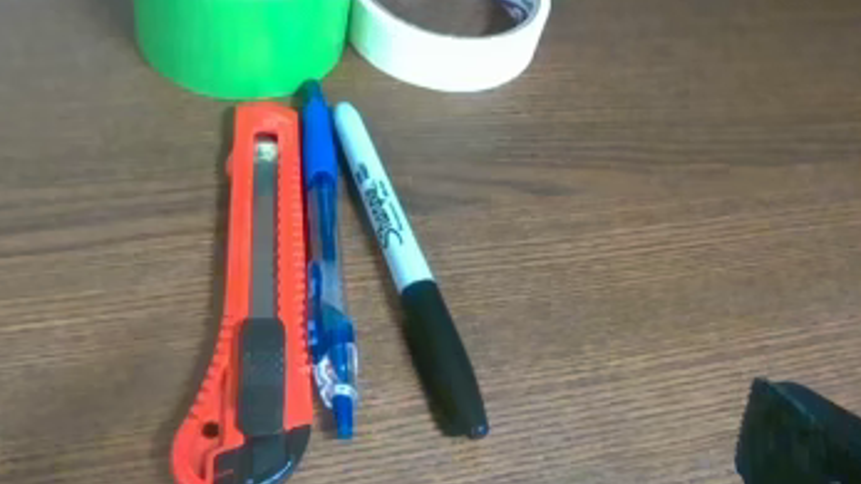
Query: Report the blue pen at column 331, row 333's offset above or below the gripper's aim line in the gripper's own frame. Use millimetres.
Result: down 86
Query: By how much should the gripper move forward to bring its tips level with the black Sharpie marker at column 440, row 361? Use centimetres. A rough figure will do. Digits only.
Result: 12
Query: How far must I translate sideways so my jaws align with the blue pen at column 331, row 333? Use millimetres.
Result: left 11
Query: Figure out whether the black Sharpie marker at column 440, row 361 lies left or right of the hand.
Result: right
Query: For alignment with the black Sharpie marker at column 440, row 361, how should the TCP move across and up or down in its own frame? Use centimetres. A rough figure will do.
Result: right 2, down 9
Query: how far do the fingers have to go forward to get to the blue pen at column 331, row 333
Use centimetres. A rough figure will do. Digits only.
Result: 12
